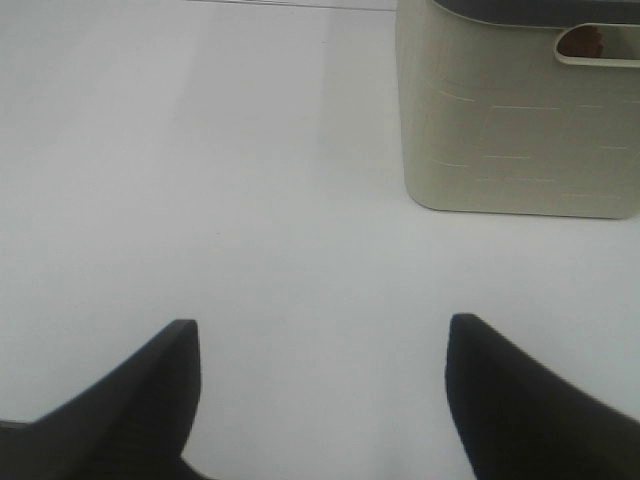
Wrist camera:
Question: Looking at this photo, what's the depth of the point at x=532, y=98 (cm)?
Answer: Roughly 34.9 centimeters

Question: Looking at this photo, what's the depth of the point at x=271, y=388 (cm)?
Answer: Roughly 35.8 centimeters

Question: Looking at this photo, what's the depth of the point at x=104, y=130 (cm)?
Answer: Roughly 52.4 centimeters

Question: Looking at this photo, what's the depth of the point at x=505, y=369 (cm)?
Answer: Roughly 9.1 centimeters

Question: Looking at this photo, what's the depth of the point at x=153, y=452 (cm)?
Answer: Roughly 8.9 centimeters

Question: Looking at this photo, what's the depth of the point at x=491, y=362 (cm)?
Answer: Roughly 9.5 centimeters

